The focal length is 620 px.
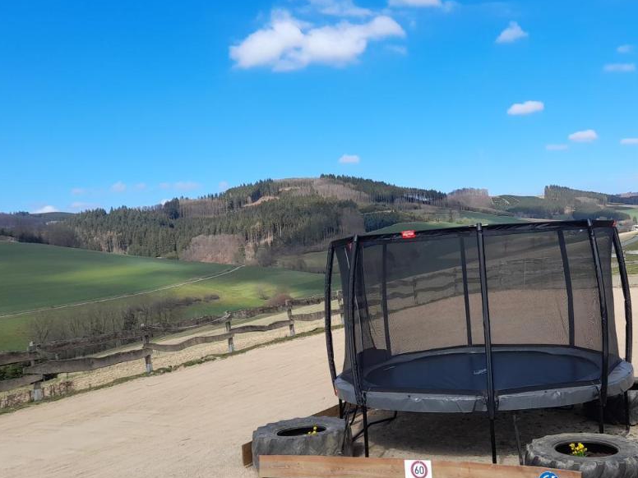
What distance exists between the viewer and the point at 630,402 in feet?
21.8

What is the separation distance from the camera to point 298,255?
75.5 m

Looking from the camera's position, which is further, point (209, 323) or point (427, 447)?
point (209, 323)

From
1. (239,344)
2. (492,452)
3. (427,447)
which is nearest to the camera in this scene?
(492,452)

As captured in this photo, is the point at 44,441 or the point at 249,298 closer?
the point at 44,441

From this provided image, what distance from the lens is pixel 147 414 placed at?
10.2 meters

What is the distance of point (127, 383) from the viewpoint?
13.6 m

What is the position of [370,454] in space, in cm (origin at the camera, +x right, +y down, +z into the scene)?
(56, 236, 661)

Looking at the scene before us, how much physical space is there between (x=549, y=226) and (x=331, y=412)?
12.4 feet

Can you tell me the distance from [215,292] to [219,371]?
83.3 feet

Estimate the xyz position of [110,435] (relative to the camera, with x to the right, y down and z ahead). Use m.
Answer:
(-2.93, 2.80, 8.94)

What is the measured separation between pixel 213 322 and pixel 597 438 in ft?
46.5

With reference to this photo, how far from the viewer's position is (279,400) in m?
9.94

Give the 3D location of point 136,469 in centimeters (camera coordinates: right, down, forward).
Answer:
(-203, 260, 705)

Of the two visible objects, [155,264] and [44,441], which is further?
[155,264]

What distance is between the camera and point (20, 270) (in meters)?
48.4

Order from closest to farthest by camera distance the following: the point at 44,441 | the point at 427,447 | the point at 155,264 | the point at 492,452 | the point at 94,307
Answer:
the point at 492,452 < the point at 427,447 < the point at 44,441 < the point at 94,307 < the point at 155,264

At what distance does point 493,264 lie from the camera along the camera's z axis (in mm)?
6684

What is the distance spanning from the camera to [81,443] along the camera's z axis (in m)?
8.67

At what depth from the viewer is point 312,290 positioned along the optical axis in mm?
38721

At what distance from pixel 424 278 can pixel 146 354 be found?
9101mm

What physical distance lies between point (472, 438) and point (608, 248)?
105 inches

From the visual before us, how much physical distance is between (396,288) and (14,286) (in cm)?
3868
